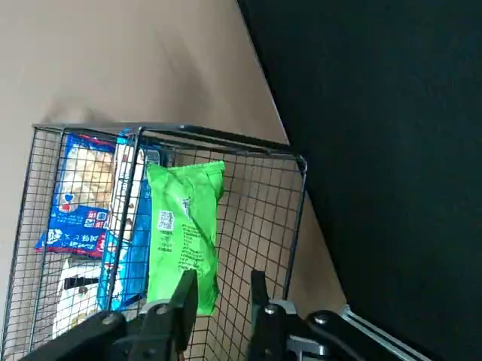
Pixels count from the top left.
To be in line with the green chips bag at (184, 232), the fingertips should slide 2.6 centimeters left.
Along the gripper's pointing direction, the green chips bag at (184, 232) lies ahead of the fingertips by 2.2 centimeters.
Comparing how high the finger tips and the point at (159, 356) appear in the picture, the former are higher.
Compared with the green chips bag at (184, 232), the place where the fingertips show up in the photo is lower.
